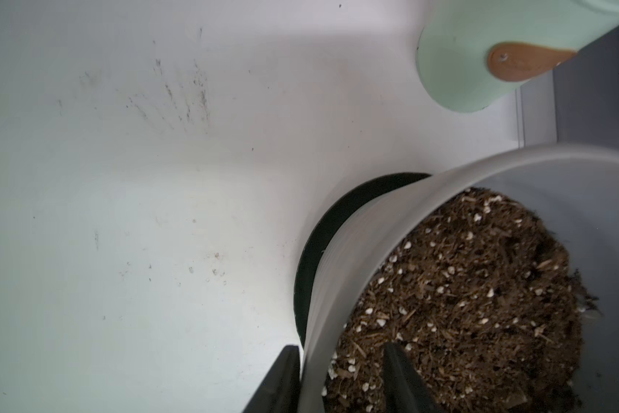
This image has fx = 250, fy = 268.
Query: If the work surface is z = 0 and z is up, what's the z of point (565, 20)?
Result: It's 12.1cm up.
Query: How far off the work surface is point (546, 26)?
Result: It's 11.4cm up.
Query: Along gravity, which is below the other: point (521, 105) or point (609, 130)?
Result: It's point (521, 105).
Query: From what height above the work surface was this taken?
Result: It's 24.8cm up.
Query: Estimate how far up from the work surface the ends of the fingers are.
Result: I'd estimate 15.5cm.
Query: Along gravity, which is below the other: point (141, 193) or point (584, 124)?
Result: It's point (141, 193).
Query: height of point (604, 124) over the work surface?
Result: Its height is 4.2cm.
